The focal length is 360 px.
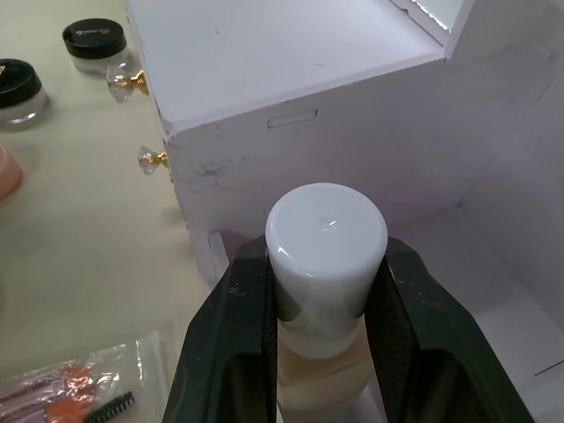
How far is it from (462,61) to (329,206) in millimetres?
92

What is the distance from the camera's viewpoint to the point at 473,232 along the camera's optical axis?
0.737 ft

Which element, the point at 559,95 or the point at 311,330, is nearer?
the point at 311,330

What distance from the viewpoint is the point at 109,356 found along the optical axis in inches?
7.24

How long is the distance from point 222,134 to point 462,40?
90mm

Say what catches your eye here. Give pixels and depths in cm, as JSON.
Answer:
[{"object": "bottle", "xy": [326, 296], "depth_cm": 7.3}]

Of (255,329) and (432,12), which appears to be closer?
(255,329)

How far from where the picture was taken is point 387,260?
0.075 m

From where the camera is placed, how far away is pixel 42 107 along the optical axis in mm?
290

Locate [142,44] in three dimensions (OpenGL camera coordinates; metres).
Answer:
(-0.056, 0.067, -0.142)

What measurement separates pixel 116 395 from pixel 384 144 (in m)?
0.174

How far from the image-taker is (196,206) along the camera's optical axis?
5.52 inches

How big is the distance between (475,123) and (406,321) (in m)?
0.135

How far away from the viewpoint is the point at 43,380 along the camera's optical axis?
0.571 ft

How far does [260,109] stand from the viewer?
0.378ft

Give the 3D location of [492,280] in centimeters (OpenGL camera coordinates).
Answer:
(12.5, -4.1, -20.8)

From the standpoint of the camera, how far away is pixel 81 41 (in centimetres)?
31.1

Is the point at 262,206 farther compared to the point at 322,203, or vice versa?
the point at 262,206
